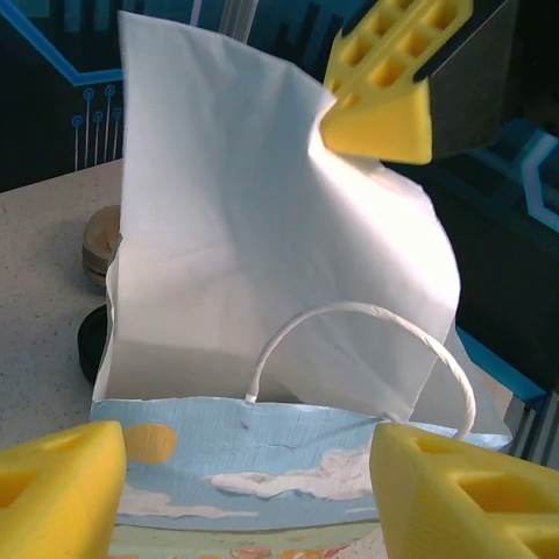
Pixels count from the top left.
Q: Looking at the gripper, is the black lid off to its left or its right? Tell me briefly.
A: Pretty sure it's left.
Q: What's the approach distance from the fingertips to the black lid? Roughly is fine. Tell me briefly.
A: 30 cm ahead.
